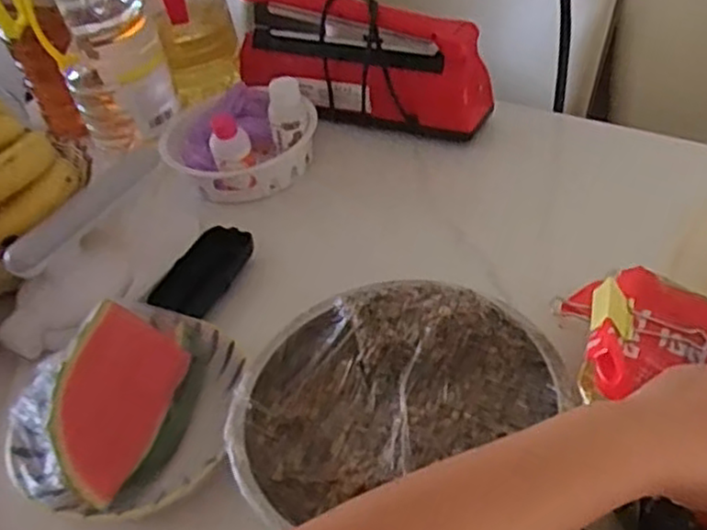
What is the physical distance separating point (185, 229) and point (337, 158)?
16.8 centimetres

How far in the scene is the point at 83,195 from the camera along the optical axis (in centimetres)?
65.0

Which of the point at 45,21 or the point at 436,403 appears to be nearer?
the point at 436,403

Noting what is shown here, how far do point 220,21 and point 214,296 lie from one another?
339 millimetres

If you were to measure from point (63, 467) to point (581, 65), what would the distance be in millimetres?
664

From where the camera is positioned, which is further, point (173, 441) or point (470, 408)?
point (173, 441)

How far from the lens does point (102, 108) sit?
77.5cm

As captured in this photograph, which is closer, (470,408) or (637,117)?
(470,408)

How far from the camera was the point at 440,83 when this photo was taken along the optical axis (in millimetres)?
715

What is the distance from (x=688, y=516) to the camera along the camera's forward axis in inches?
15.48

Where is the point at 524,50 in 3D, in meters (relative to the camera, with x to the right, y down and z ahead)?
(0.204, -0.254, 0.844)

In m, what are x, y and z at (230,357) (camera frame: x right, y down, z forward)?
(-0.094, 0.072, 0.554)

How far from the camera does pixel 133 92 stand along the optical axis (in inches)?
29.12

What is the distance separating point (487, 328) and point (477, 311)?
0.044ft

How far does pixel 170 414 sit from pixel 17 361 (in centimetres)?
18.5

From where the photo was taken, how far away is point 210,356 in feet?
1.819

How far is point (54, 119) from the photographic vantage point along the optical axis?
850 mm

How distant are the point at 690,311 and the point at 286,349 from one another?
10.97 inches

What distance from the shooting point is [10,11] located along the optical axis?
2.399ft

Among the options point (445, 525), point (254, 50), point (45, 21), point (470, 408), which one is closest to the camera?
point (445, 525)

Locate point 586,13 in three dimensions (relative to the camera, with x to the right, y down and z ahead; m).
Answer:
(0.256, -0.275, 0.776)

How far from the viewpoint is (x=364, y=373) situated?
1.582 feet

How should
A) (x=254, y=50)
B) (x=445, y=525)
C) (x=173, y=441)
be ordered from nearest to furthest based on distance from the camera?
(x=445, y=525) < (x=173, y=441) < (x=254, y=50)
